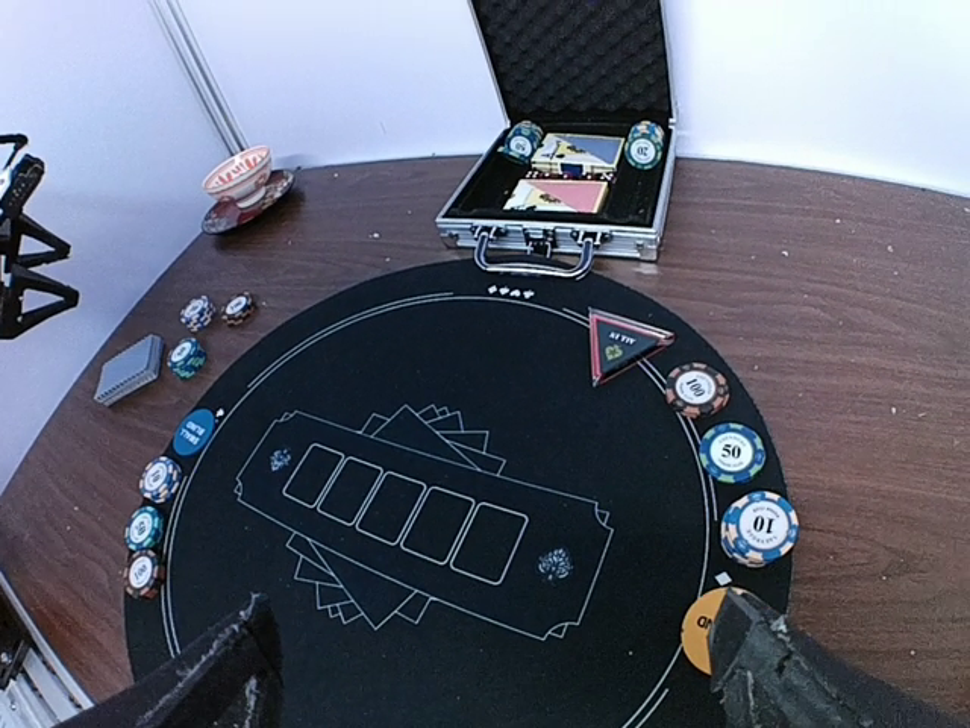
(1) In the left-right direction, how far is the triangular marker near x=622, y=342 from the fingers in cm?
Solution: 9.0 right
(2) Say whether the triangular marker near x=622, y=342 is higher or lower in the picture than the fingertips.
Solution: higher
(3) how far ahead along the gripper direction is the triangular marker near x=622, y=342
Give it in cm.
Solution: 27.2
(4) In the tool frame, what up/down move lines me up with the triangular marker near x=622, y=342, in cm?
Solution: 4.6 down
